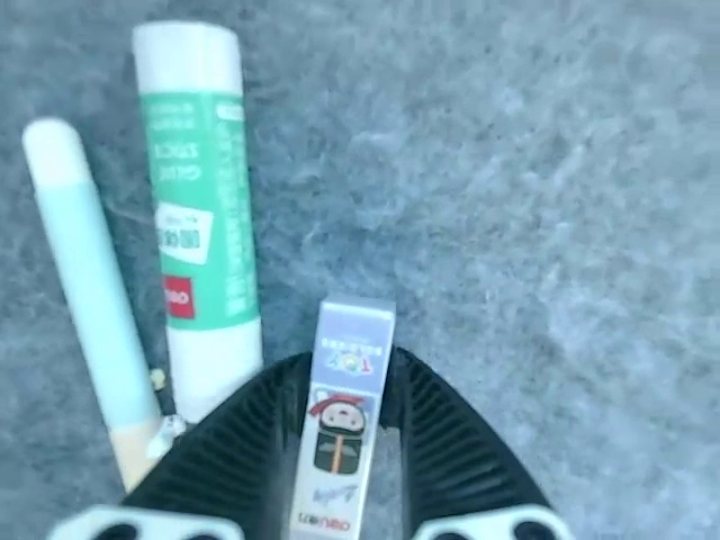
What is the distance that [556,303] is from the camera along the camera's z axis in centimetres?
11.6

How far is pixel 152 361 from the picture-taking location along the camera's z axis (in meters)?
0.13

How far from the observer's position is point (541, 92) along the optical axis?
10.8 cm

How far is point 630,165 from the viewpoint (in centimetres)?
11.0

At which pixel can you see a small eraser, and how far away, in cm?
(343, 439), 10.9 cm

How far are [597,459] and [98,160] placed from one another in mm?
137

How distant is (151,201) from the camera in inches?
4.66

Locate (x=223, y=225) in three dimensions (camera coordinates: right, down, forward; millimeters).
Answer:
(-30, -9, 102)

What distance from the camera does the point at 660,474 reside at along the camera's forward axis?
12.3cm

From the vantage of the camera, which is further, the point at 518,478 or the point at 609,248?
the point at 609,248

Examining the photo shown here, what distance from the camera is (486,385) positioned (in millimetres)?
121

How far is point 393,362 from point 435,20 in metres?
0.07

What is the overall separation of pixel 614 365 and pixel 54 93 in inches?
5.61

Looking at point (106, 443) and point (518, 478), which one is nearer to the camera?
point (518, 478)

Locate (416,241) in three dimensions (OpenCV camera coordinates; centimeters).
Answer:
(1.0, -0.7, 11.6)

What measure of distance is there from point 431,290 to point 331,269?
24 millimetres

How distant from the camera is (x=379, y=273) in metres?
0.12
